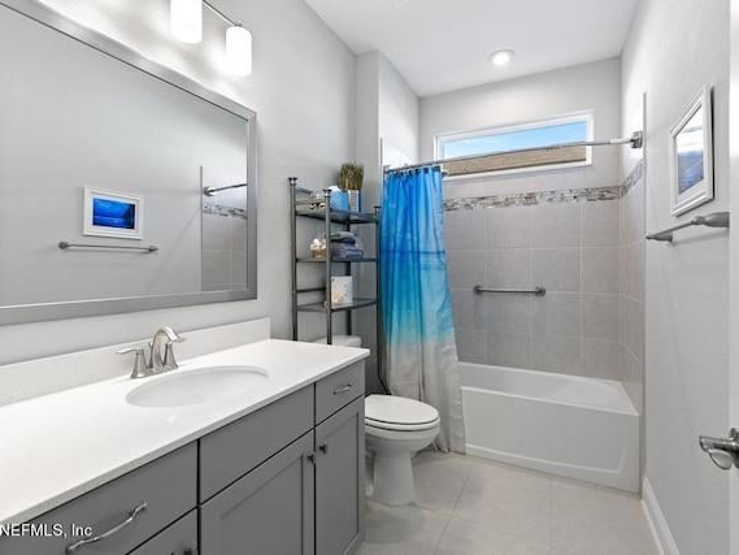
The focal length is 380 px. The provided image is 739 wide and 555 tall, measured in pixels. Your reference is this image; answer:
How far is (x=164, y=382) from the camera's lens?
1186 mm

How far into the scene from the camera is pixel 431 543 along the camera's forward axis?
1.63 m

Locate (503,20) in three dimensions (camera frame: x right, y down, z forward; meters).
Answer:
(0.78, -1.51, 2.26)

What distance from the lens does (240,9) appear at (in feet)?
5.54

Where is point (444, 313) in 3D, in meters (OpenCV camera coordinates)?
(0.48, 0.23, 2.44)

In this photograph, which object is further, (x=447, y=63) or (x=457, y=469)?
(x=447, y=63)

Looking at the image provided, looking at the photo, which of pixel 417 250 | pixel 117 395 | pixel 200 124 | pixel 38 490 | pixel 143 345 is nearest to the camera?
pixel 38 490

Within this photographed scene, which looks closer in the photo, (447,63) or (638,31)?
(638,31)

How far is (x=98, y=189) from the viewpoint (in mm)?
1142

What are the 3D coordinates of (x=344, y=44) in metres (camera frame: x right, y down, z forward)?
(-0.16, -1.52, 2.49)

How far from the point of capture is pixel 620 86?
2.68 metres

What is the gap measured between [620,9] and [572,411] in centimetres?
227

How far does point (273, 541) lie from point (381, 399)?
1.12 metres

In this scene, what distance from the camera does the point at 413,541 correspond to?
1.64 meters

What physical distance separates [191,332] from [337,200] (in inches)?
41.3

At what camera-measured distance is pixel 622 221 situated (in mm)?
2541

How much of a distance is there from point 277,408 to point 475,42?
2536 mm

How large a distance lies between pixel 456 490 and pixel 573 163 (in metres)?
2.34

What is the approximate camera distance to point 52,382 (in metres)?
1.01

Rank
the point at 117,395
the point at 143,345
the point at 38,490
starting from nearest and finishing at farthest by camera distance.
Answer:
the point at 38,490 → the point at 117,395 → the point at 143,345

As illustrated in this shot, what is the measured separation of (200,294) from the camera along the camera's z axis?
148 centimetres

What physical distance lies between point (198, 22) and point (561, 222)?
2516 millimetres

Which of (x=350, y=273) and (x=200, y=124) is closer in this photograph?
(x=200, y=124)
